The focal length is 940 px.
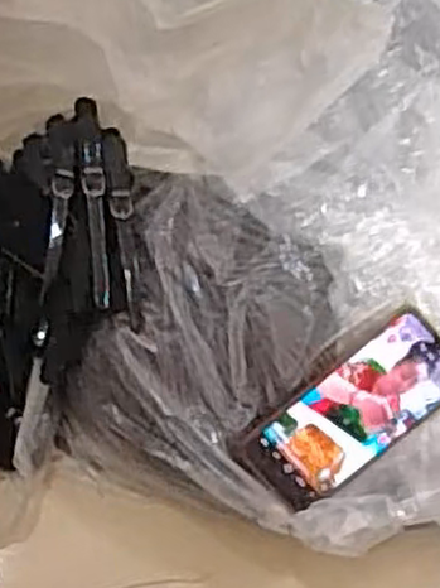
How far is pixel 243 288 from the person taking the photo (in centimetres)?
70.5

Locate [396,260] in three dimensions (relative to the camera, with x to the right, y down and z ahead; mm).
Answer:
(125, -22, 701)

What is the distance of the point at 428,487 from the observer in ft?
2.239

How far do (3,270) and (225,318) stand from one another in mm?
181

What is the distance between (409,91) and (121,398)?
0.320 m

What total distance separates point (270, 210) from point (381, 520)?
0.809ft

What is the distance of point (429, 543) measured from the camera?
2.690 ft

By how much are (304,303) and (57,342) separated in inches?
7.45

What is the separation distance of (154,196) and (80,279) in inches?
3.38

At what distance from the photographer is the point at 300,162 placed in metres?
0.748

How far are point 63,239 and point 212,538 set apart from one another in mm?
286

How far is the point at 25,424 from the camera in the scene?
0.745 meters

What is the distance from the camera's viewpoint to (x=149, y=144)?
2.394 feet

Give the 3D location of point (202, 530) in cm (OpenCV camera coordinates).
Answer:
(-1.4, 20.4, 80.1)

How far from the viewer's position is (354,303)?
703 mm

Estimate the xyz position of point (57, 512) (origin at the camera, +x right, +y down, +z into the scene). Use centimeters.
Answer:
(-14.0, 18.8, 79.1)

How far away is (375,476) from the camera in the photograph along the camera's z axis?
698 millimetres

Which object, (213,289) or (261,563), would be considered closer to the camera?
(213,289)

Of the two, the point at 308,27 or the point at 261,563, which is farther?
the point at 261,563

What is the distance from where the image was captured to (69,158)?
72.7 centimetres
